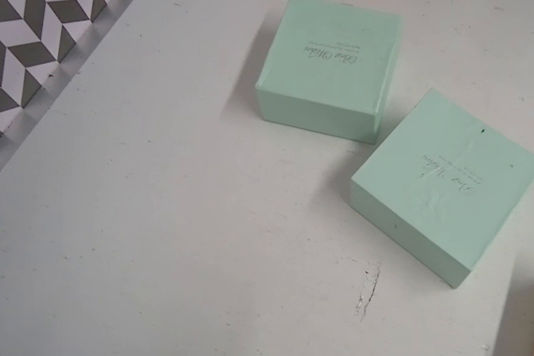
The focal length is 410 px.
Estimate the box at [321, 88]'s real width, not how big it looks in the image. 87 millimeters
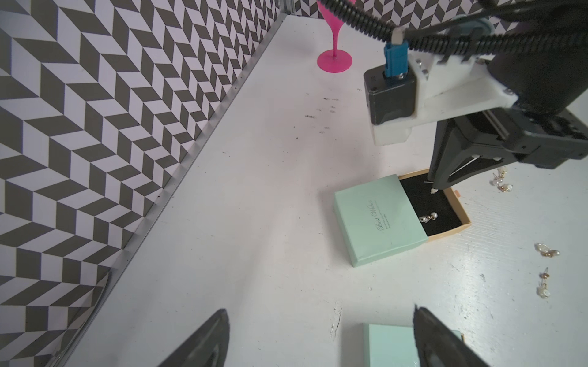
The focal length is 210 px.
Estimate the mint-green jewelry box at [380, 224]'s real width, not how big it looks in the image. 96 millimeters
